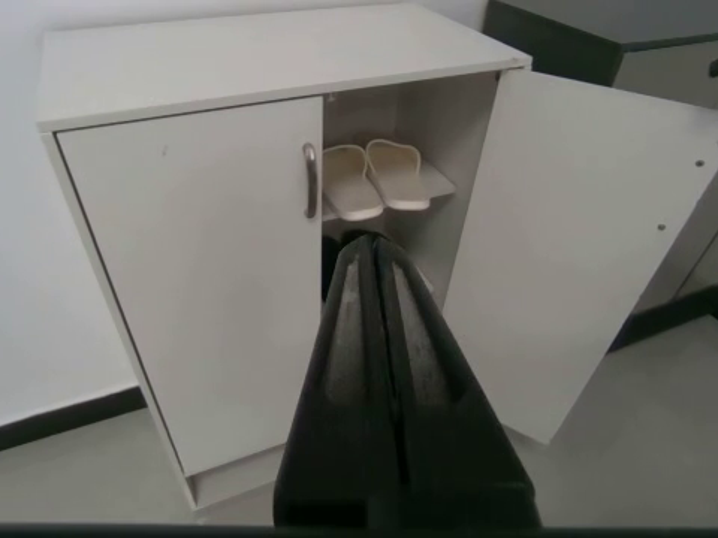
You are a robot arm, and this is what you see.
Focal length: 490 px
(1) Is the surface at <609, 24> more distant from the camera than 200 centimetres? True or false?
Solution: False
(2) Is the camera more than 40 centimetres away from the surface at <15, 91>? True or false?
Solution: True
(3) Tell me how far into the scene the surface at <452, 171> sits, measured from the camera. (in cm)
Solution: It's about 71.9 centimetres away.
(4) Measure how far the surface at <542, 63> and the surface at <452, 171> are from each other. (in cm)
Solution: They're about 19.3 centimetres apart.
(5) which one closer to camera, the surface at <240, 317> or the surface at <709, 226>?
Solution: The surface at <240, 317> is closer.
